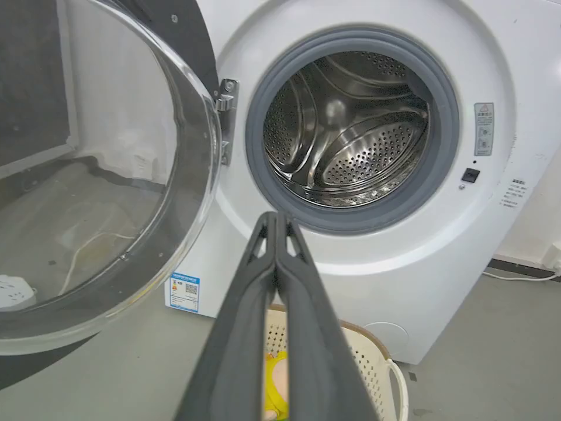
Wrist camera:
Q: Which would the camera see as farther away: the surface at (459, 109) or the surface at (532, 302)?
A: The surface at (532, 302)
Q: The surface at (364, 214) — depth?
A: ~524 mm
Q: How far apart, point to point, are the surface at (532, 302) and the surface at (364, 214)?
A: ~905 mm
Q: From the camera, how far is the surface at (355, 42)?
A: ~387 mm
Q: Along the viewing direction, how far away is the surface at (479, 379)?
A: ~678 mm
Q: please estimate depth for the surface at (376, 197)
A: ~531 mm
Q: In this picture, how far from the camera is the surface at (473, 85)?
A: ~390 mm
